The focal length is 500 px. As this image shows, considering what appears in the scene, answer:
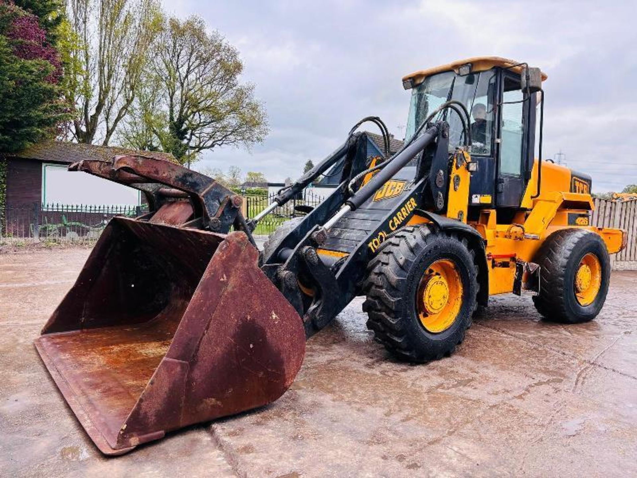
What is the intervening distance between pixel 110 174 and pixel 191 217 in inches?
26.6

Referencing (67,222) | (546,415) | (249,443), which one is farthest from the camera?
(67,222)

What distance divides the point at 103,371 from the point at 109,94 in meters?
25.4

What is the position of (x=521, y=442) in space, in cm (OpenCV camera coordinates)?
(108, 108, 265)

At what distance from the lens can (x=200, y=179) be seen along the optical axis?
3.15 m

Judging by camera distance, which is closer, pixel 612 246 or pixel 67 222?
pixel 612 246

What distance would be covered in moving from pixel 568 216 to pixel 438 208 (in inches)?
97.2

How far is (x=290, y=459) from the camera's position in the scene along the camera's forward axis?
2.40m

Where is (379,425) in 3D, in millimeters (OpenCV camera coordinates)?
(342, 1040, 2797)

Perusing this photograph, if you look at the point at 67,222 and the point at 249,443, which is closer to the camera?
the point at 249,443

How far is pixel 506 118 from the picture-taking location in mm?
5223

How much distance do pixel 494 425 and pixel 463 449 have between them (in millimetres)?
400

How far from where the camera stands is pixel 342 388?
11.0ft

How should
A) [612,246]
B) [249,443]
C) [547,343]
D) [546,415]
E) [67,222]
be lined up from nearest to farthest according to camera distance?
1. [249,443]
2. [546,415]
3. [547,343]
4. [612,246]
5. [67,222]

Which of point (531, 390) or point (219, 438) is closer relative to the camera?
point (219, 438)

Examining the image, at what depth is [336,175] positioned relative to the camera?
5570 millimetres

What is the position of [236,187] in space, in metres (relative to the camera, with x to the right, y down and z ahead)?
(-6.46, -4.04, 39.28)

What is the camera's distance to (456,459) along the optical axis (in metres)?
2.45

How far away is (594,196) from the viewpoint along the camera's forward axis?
39.7 ft

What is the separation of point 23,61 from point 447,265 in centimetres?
1683

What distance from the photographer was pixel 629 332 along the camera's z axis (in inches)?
207

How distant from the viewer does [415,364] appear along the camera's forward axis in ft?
12.7

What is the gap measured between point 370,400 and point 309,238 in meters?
1.13
